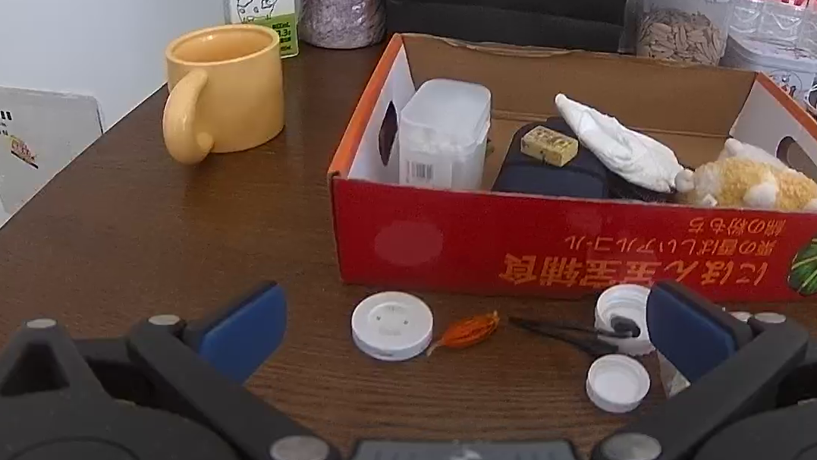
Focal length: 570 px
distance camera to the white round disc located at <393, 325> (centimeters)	27
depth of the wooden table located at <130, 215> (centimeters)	34
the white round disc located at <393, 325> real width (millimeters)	41
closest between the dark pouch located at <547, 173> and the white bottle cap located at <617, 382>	white bottle cap
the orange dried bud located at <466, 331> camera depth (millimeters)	266
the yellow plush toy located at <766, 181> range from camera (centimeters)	30
